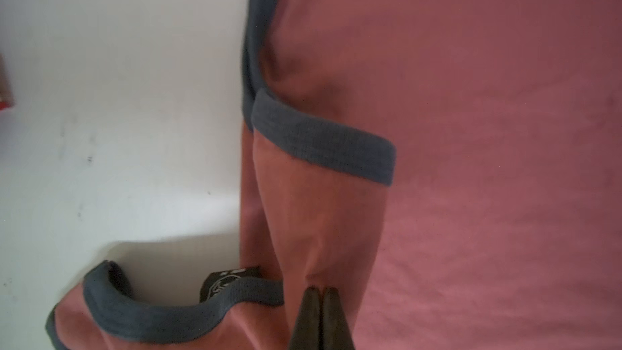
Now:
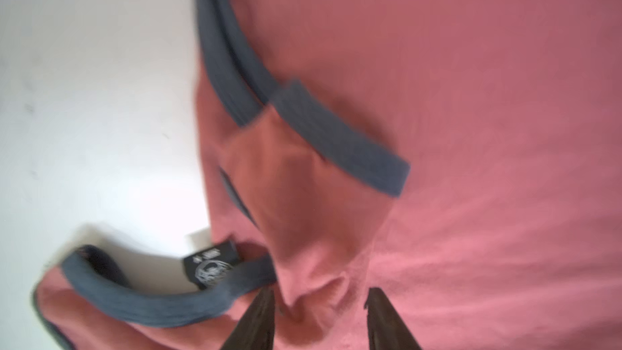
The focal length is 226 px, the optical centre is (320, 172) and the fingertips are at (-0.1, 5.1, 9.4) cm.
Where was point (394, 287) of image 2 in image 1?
[401, 329]
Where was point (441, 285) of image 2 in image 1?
[443, 331]
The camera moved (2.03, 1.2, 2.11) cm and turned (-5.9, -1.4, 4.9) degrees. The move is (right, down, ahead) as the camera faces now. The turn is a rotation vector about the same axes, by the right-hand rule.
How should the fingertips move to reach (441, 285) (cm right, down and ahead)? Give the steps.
In image 1: (443, 331)
Lens distortion: small
Without the rotation = (443, 331) rotated by (5.9, 1.4, -4.9) degrees = (454, 290)
Parallax in x = 454 - 441 = 13 px
Pixels from centre = 454 - 320 = 134 px
Depth = (focal length * move right - pixels from centre * move ahead) / parallax = (226 * 2.03 - 134 * 2.11) / 13 = (458.78 - 282.74) / 13 = 176.04 / 13 = 13.5 cm
Right of the camera: about 7.2 cm
Down from the camera: about 6.3 cm
From the fingertips = (right, down, depth) - fingertips = (7.2, 6.3, 13.5) - (-0.1, 5.1, 9.4) = (7.3, 1.2, 4.1) cm
Between the fingers? no
